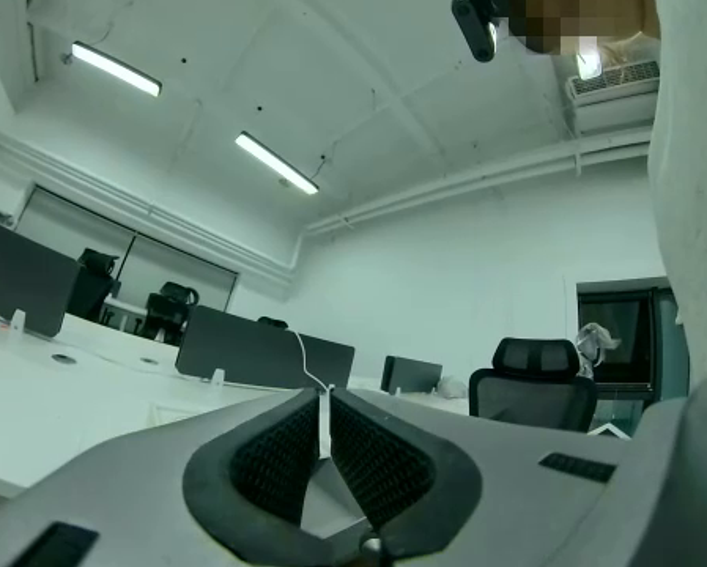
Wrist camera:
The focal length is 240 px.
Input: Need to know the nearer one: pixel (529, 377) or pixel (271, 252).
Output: Pixel (529, 377)
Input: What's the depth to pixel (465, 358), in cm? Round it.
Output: About 216 centimetres
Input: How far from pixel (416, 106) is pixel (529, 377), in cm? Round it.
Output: About 261 centimetres
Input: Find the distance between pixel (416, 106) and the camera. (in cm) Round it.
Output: About 216 centimetres
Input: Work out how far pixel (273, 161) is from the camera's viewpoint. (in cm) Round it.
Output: About 249 centimetres
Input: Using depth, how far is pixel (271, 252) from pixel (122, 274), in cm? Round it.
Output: About 241 centimetres
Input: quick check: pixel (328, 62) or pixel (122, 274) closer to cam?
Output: Pixel (328, 62)
